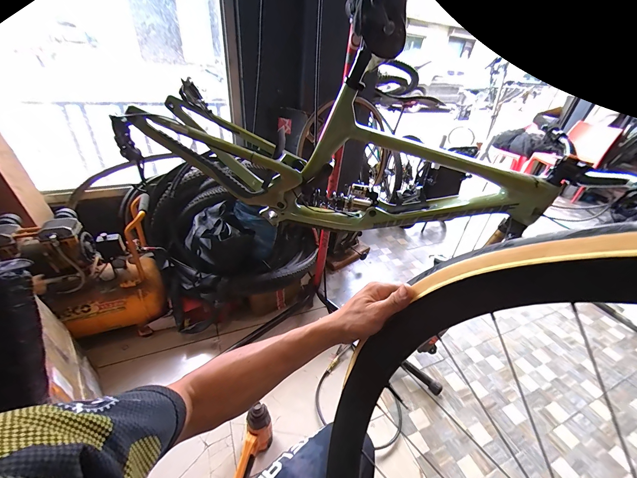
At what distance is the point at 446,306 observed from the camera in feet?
1.068

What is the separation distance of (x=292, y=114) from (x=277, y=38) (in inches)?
11.89

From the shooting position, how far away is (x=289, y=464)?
0.514 metres

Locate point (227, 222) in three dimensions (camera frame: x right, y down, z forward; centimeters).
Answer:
(-39.6, -7.1, 117.6)

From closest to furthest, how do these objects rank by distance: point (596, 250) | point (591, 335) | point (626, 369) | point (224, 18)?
point (596, 250), point (224, 18), point (626, 369), point (591, 335)

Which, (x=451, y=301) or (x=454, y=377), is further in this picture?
(x=454, y=377)

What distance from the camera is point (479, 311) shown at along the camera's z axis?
310 mm

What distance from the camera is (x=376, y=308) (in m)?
0.366

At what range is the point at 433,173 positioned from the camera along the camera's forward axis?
1.937m

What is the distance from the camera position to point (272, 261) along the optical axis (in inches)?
52.48

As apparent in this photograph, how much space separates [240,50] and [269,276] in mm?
985

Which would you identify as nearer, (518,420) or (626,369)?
(518,420)

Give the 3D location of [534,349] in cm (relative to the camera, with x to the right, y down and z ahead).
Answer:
(112.2, 57.5, 140.7)

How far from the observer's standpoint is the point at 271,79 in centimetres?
122.8

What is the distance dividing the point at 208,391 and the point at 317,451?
1.007ft

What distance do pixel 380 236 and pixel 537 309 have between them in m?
1.046

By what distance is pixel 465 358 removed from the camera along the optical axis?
52.47 inches

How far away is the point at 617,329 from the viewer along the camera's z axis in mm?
1547

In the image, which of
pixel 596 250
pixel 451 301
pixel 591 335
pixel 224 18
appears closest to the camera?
pixel 596 250

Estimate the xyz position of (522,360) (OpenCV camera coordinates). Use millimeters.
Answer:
(1010, 602, 1342)

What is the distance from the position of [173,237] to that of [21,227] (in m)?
0.486

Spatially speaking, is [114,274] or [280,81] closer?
[114,274]

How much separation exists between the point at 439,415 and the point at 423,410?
5.9 centimetres
